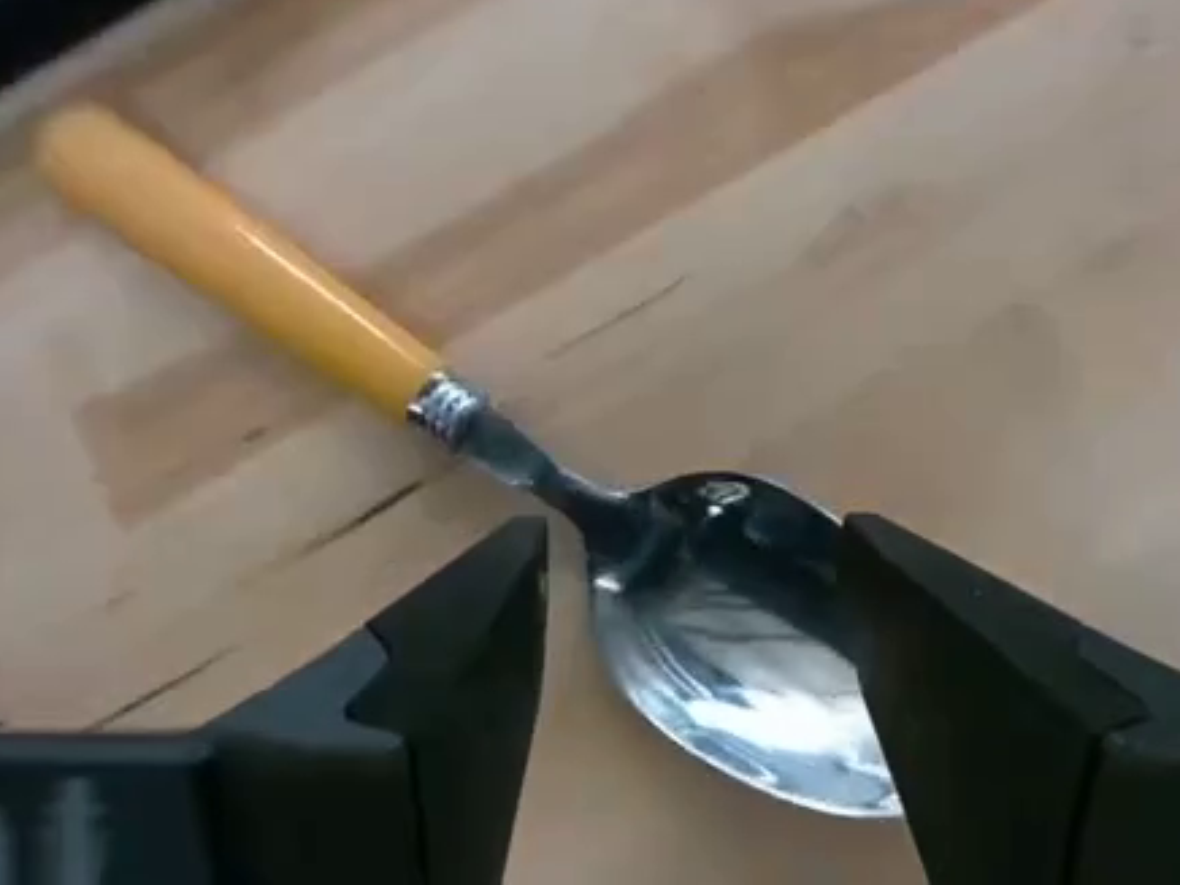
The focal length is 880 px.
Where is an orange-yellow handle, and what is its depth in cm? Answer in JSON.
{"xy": [112, 169], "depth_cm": 15.4}
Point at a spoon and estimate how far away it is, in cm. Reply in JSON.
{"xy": [707, 545], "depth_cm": 13.2}
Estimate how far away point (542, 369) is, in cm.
14.6
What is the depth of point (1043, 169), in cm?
14.3
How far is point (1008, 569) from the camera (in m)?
0.133
